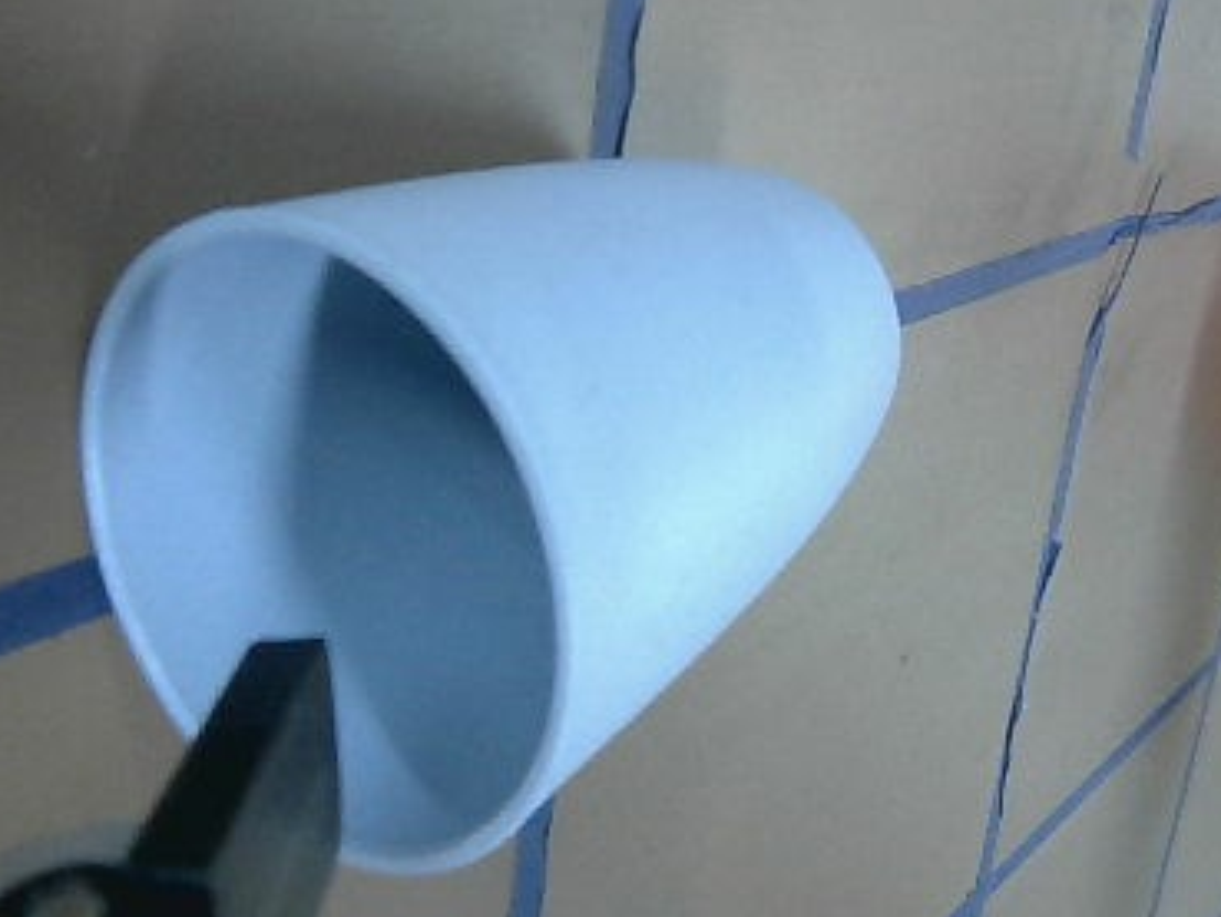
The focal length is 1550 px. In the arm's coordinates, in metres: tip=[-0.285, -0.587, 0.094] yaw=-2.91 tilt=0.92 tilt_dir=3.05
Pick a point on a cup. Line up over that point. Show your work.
Cup: at (597, 435)
Going straight down, the gripper lands at: (651, 579)
Error right in the image ≈ -0.002 m
Error up in the image ≈ 0.017 m
Image right, in the arm's axes = (cos(yaw), sin(yaw)) = (cos(-2.91), sin(-2.91)) = (-0.973, -0.230)
Image up, in the arm's axes = (-sin(yaw), cos(yaw)) = (0.230, -0.973)
Move = error right × image right + error up × image up = -0.002 × (-0.973, -0.230) + 0.017 × (0.230, -0.973) = (0.006, -0.016) m
Goal = tip + move = (-0.285, -0.587) + (0.006, -0.016) = (-0.279, -0.603) m
Distance to move = √(0.006² + (-0.016)²) = 0.017 m
Lined up before the move (within 0.02 m)? 0.017 < 0.02, so yes
